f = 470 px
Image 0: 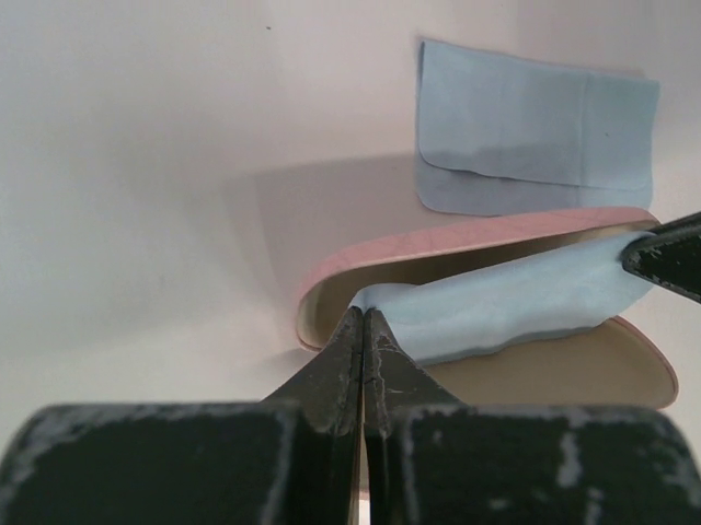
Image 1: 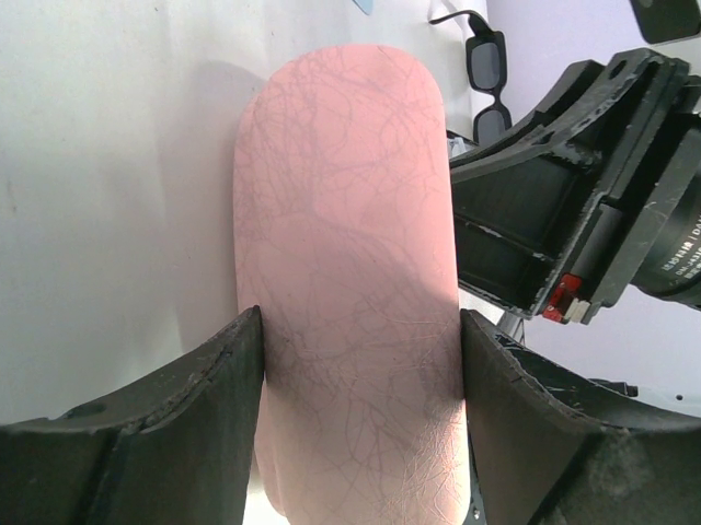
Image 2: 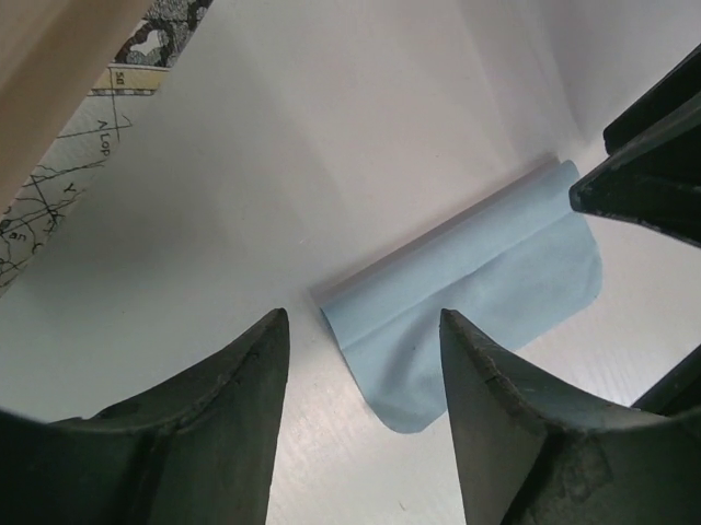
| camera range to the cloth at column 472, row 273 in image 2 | 0.207 m |
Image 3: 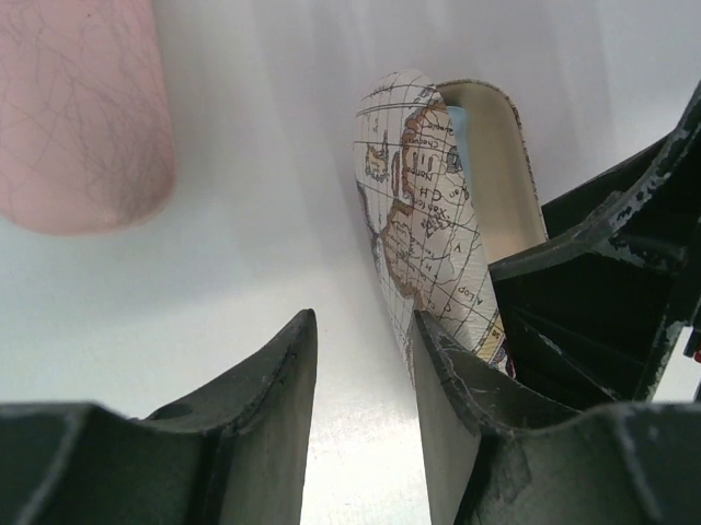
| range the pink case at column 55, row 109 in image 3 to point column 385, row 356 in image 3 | 0.153 m |
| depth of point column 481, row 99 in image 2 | 0.208 m |
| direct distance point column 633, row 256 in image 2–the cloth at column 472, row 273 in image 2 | 0.099 m |
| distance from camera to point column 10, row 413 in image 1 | 0.106 m |
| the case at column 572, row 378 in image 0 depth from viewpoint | 0.195 m |
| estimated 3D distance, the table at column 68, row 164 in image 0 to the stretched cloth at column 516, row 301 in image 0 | 0.176 m |
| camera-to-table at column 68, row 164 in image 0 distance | 0.178 m |
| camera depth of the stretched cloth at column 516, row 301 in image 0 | 0.181 m |
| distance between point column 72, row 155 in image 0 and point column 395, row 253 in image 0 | 0.125 m |
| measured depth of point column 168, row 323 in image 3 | 0.193 m |
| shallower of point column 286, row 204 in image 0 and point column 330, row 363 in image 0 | point column 330, row 363 in image 0 |
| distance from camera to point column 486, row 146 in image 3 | 0.176 m |
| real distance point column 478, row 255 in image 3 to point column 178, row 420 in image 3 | 0.094 m |
